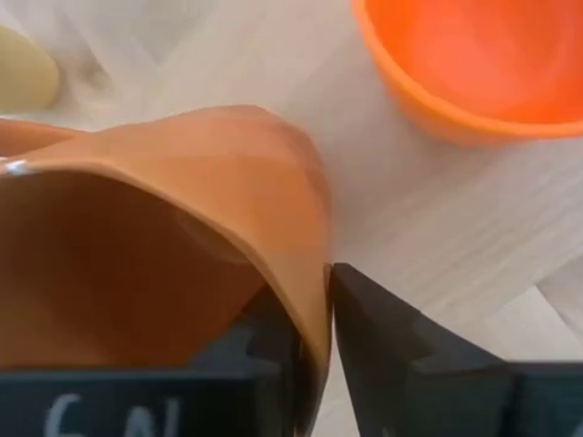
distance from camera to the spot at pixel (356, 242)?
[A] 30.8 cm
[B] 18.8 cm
B
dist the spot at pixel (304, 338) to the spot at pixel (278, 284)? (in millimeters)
11 mm
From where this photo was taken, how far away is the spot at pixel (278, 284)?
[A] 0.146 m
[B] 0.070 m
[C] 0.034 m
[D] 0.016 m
B
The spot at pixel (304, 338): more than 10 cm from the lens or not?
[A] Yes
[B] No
B
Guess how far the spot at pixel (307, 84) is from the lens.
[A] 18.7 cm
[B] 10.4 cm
A
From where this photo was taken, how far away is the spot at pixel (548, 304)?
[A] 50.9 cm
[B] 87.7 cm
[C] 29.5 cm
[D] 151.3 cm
C
